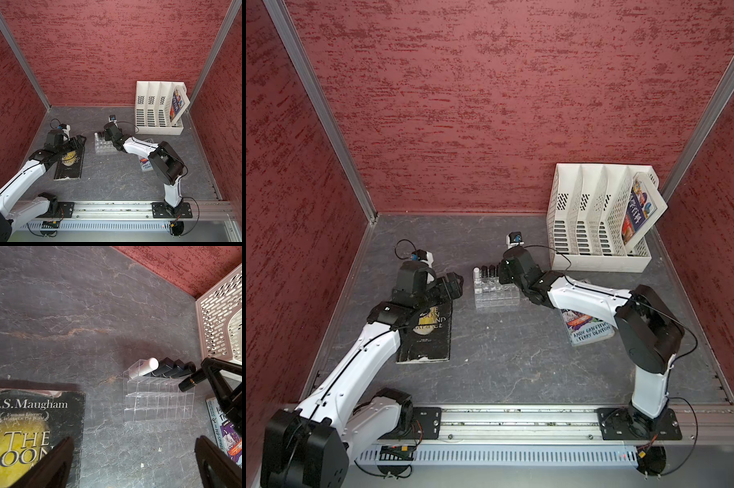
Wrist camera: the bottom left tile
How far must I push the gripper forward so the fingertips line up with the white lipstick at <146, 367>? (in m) 0.124 m.
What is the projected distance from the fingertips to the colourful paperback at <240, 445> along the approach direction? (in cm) 17.6 cm.
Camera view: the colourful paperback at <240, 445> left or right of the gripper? Right.
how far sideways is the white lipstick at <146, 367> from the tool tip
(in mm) Right 19 mm.
